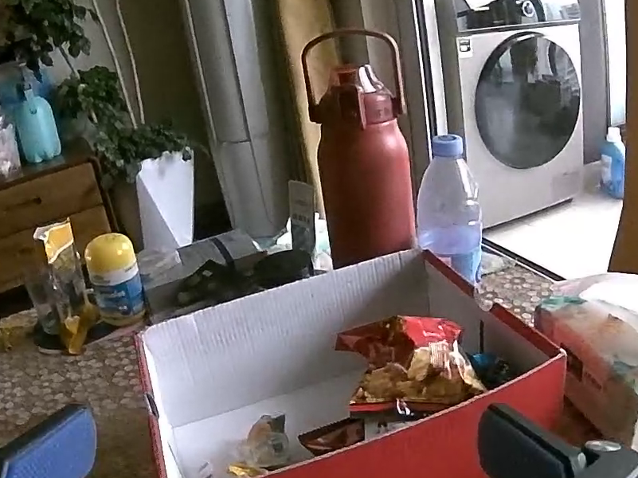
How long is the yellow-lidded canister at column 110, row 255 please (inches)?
It's 4.5 inches long.
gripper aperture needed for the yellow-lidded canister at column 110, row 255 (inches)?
My estimate is 2.3 inches.
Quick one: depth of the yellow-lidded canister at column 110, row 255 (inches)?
I'd estimate 26.7 inches.
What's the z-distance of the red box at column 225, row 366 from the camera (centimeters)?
Depth: 52.2 centimeters.
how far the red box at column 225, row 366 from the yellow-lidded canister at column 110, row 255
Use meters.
Best guess: 0.241 meters.
